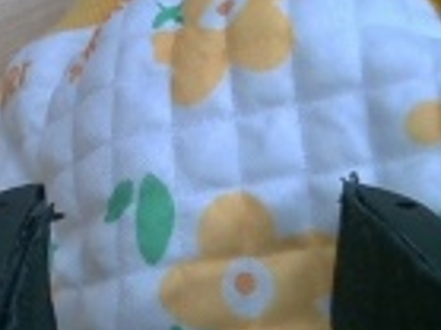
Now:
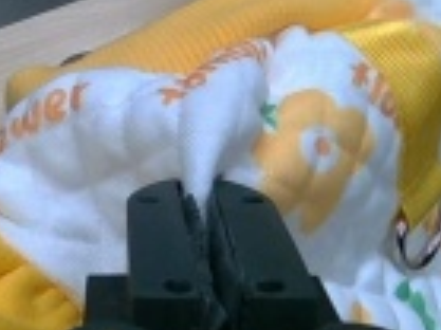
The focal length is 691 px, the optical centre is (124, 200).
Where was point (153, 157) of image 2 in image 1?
moved
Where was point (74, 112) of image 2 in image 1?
moved
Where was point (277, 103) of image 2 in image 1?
moved
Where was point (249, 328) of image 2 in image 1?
on the gripper
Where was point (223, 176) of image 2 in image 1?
moved
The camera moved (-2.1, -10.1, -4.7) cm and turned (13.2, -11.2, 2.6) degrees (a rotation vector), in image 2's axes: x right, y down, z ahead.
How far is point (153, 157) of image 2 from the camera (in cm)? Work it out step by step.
Same point in image 1: it moved, so can't triangulate
Depth by eye ~ 11.8 cm
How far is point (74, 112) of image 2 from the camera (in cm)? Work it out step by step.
Same point in image 1: it moved, so can't triangulate
Depth by eye ~ 12.9 cm
